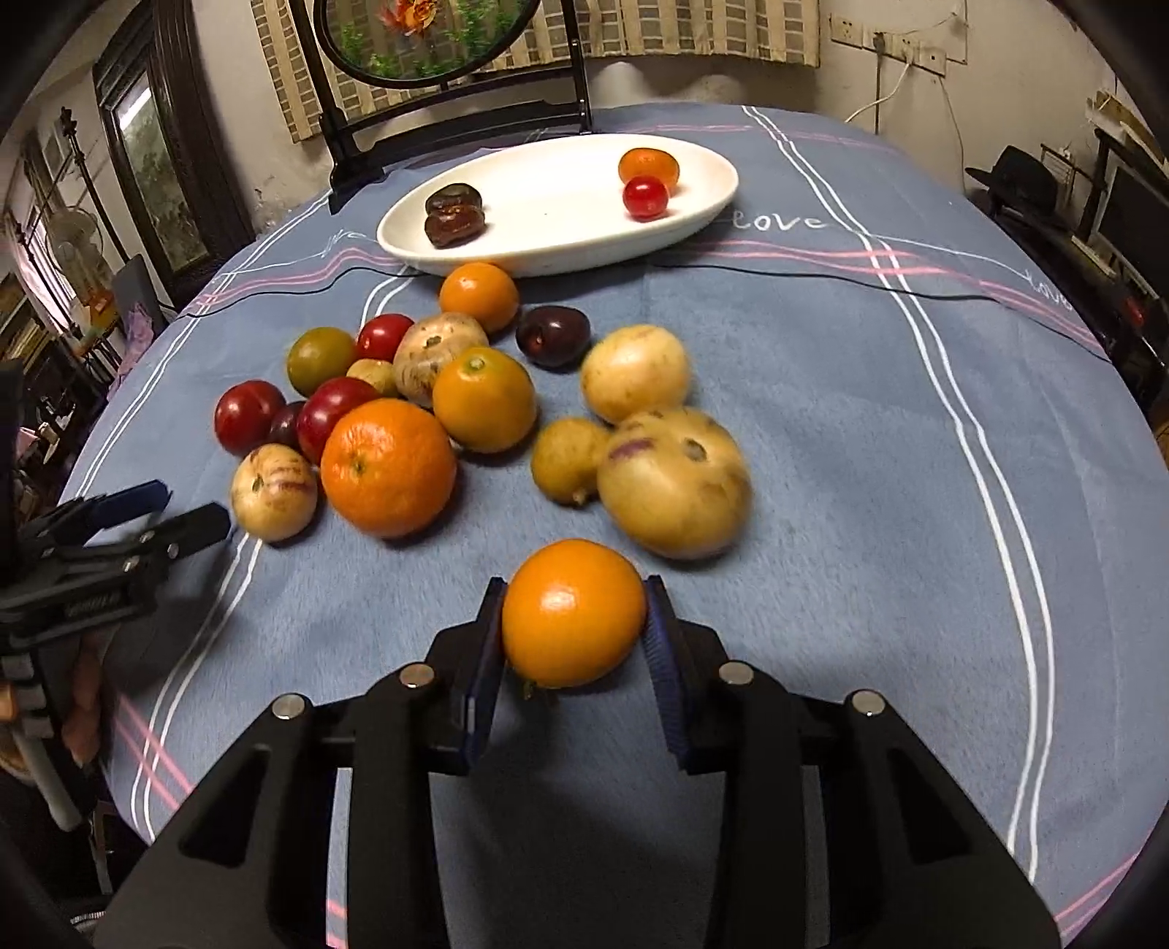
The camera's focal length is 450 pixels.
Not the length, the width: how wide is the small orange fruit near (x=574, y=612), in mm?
34 millimetres
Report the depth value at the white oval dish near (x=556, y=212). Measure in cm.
28.5 centimetres
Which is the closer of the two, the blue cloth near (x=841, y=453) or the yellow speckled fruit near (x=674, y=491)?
the yellow speckled fruit
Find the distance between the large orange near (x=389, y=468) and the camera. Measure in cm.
12.7 centimetres
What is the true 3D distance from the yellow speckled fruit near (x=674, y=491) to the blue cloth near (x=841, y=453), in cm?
7.9 centimetres
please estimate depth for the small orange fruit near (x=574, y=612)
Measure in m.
0.096 metres
